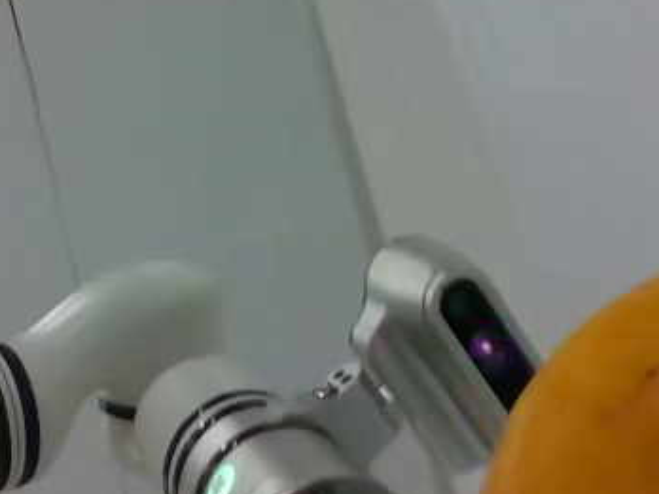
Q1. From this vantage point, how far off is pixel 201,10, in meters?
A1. About 1.53 metres.

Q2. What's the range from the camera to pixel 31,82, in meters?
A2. About 1.51 metres.

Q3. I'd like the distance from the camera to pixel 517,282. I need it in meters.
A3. About 1.04 metres.

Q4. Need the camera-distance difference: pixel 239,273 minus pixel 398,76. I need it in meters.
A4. About 0.23 metres.

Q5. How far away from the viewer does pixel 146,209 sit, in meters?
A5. About 1.48 metres.

